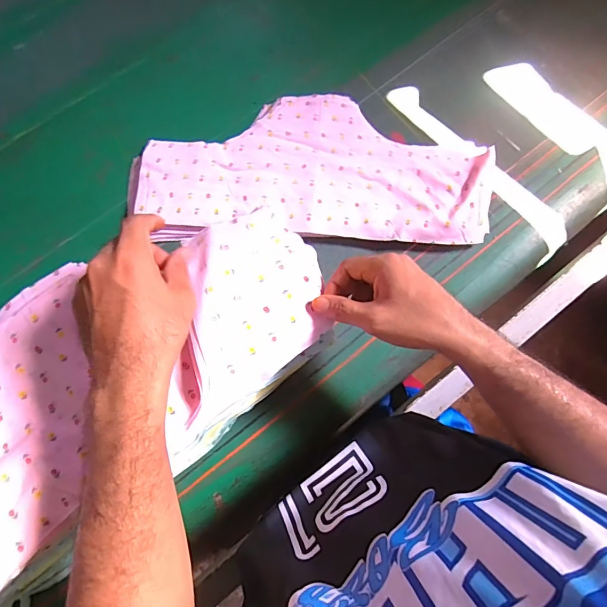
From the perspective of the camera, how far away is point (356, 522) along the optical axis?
33.0cm

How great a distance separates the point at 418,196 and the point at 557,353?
1304mm

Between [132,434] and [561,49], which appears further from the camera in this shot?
[561,49]

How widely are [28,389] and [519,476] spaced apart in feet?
1.359

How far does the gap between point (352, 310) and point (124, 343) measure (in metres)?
0.189

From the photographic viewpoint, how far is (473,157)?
55.1 cm

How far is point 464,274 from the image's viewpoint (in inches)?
22.66

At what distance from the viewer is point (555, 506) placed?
0.249 metres

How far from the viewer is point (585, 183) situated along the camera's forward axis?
0.578 metres

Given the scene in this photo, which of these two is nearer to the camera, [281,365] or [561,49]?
[281,365]

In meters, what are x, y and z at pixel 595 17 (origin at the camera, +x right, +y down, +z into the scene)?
(0.466, -0.456, 0.662)

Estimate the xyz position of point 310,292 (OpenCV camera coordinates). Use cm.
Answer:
(0.6, -1.1, 40.4)

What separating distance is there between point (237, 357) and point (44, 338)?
0.601 ft

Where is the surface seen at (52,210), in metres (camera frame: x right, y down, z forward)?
(-0.384, -0.142, 0.634)

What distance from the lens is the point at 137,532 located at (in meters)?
0.291

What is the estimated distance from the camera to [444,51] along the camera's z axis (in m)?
0.644

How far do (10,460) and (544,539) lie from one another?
41.0 cm

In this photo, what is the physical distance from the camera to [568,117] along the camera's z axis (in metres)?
0.607

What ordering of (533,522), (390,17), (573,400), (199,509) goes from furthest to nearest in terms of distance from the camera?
(390,17), (199,509), (573,400), (533,522)

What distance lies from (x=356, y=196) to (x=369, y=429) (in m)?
0.303

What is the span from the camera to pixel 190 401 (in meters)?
0.375

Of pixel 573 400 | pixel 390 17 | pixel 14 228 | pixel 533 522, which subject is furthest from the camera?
pixel 390 17

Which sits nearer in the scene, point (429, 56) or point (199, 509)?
point (199, 509)
